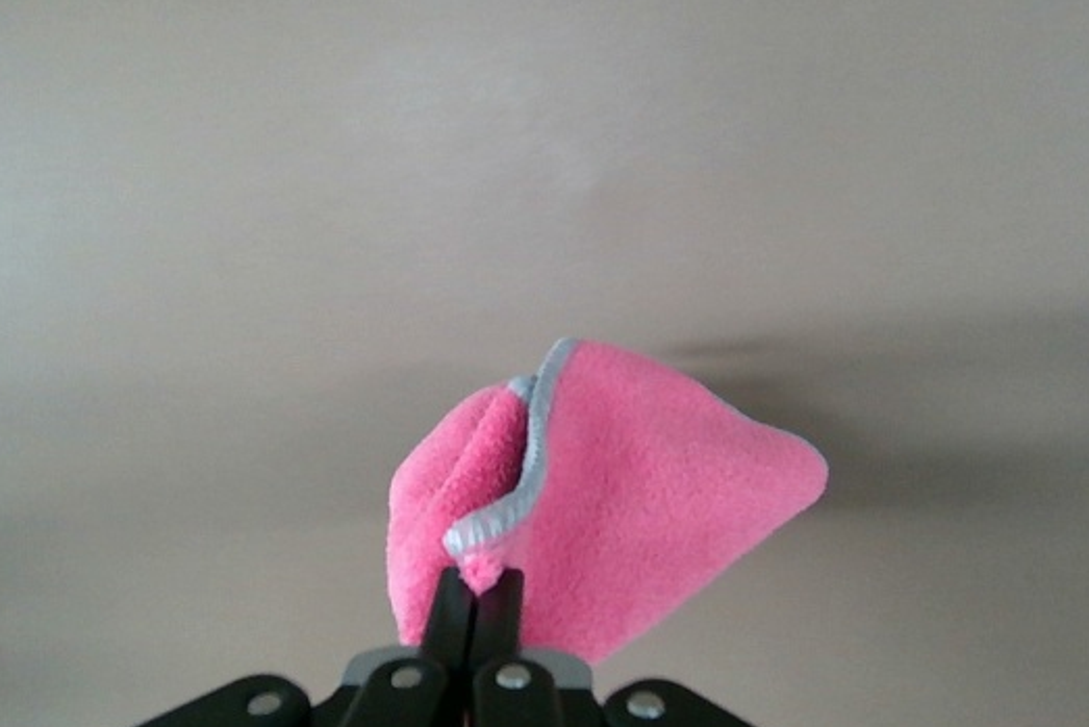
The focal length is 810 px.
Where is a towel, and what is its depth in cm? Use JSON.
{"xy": [600, 475], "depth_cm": 18.6}
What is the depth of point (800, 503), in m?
0.205
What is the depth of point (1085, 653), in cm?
37.7
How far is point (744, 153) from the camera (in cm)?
38.2
